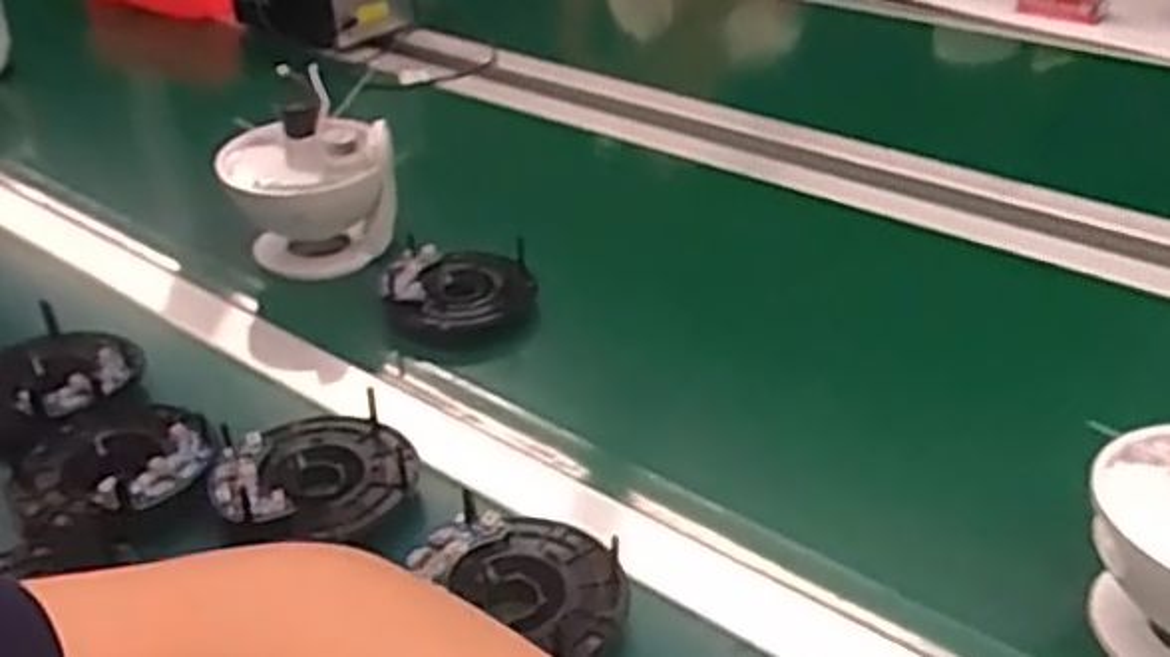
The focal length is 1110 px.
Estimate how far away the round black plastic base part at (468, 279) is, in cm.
72.8
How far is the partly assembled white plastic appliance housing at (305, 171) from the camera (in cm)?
78.0
